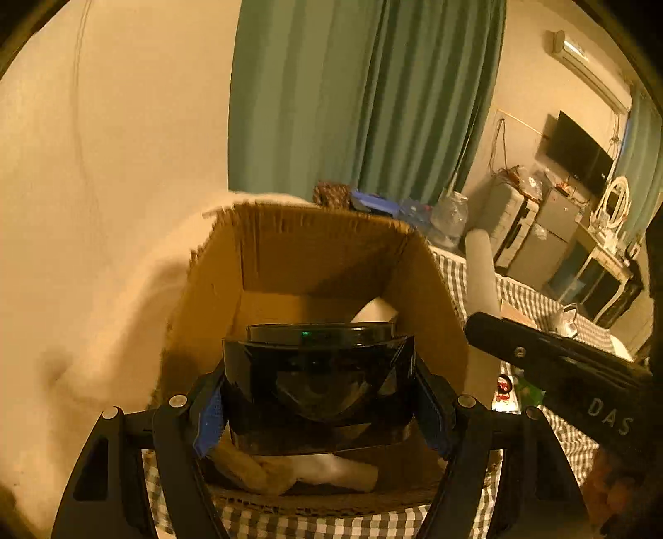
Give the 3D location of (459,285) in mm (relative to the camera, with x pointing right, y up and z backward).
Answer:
(259, -3, -430)

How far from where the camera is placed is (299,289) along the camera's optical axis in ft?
1.133

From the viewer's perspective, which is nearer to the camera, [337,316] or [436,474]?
[436,474]

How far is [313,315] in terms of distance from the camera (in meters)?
0.337

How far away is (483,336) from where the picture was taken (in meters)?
0.108

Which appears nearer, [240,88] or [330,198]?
[240,88]

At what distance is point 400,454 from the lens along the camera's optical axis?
8.49 inches

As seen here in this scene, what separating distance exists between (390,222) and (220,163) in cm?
38.6

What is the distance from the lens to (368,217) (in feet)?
0.872

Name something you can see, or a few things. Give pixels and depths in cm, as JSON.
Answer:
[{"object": "cardboard box", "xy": [290, 249], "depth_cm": 29.4}, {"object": "black faceted container", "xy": [319, 373], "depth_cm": 7.6}]

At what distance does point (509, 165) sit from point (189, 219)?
2.054 metres

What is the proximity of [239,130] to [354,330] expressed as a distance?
689 mm

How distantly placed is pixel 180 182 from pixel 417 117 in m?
1.809

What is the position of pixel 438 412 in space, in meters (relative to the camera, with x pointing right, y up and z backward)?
(0.039, -0.043, -0.072)

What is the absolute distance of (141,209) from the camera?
310 mm

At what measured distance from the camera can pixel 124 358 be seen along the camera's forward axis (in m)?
0.241

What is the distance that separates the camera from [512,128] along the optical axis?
1195 millimetres

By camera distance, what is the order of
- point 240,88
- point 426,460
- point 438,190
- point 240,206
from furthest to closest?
point 438,190
point 240,88
point 240,206
point 426,460
